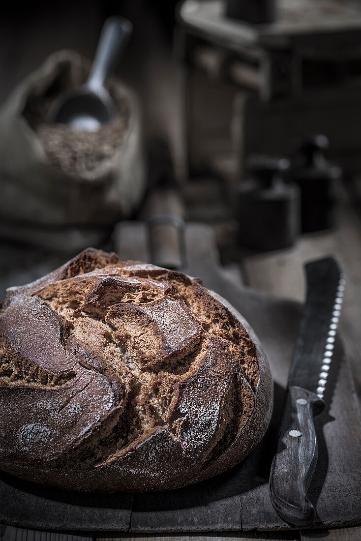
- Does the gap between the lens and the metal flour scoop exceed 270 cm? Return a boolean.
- false
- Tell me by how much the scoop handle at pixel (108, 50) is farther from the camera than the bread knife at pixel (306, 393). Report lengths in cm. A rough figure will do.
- around 48 cm
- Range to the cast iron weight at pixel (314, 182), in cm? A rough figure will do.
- around 112 cm
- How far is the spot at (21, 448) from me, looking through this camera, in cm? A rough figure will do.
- around 69 cm
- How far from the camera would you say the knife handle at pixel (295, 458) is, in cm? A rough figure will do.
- around 71 cm
